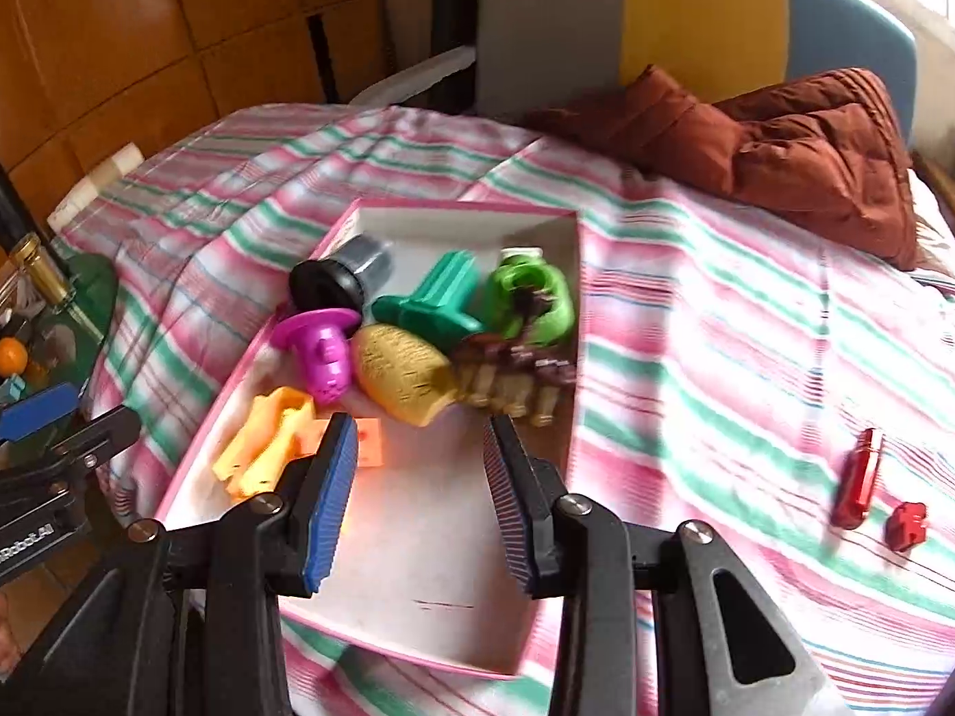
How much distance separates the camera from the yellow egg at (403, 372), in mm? 218
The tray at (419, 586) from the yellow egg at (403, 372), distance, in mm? 109
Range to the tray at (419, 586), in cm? 16.4
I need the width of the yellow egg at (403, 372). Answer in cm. 4.3
